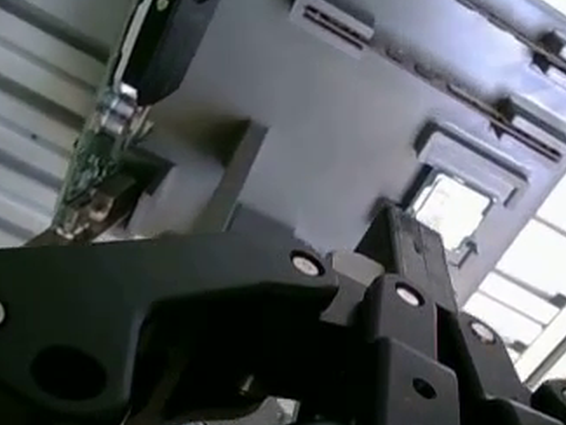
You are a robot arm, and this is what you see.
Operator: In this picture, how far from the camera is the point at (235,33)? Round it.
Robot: 33 cm.
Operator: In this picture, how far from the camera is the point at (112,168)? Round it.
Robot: 33 cm.
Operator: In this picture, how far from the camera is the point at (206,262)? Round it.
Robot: 10 cm.
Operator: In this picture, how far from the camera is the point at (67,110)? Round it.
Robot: 36 cm.
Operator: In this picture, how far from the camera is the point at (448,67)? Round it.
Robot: 32 cm.
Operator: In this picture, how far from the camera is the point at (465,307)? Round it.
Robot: 39 cm.
